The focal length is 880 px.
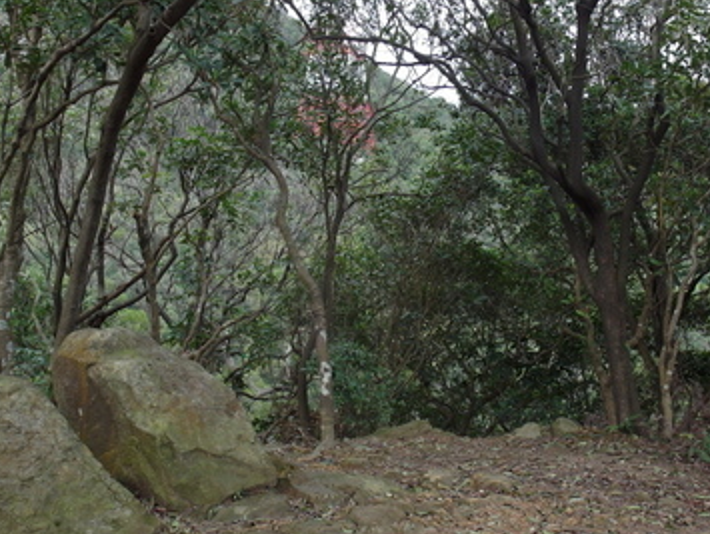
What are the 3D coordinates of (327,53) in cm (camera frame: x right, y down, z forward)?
(-30, -233, 955)

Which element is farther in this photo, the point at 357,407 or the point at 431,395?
the point at 431,395

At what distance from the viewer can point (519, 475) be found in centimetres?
691

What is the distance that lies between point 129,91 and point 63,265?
343cm

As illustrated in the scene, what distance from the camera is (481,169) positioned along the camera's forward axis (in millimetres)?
11309

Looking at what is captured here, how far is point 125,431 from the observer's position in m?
5.72

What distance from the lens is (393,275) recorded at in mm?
12077

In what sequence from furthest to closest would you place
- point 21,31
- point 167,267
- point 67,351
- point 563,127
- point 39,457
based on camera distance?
point 167,267
point 563,127
point 21,31
point 67,351
point 39,457

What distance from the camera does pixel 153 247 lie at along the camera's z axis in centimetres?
1117

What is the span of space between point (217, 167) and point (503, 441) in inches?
185

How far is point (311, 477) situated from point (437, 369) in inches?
262

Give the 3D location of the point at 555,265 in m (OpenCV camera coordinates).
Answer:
(2.58, -0.03, 11.30)

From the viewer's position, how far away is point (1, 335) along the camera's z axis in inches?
287

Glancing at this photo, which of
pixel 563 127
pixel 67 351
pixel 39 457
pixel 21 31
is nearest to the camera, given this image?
pixel 39 457

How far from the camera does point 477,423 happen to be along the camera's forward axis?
515 inches

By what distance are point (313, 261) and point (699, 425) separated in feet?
18.3

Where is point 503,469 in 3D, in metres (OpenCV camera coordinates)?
(1.19, 1.62, 7.14)

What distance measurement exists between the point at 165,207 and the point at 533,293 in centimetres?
508

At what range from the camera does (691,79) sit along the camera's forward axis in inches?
333

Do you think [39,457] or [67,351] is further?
[67,351]

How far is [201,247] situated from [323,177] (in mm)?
1977

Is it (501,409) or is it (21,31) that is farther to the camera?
(501,409)

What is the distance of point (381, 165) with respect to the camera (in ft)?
36.4
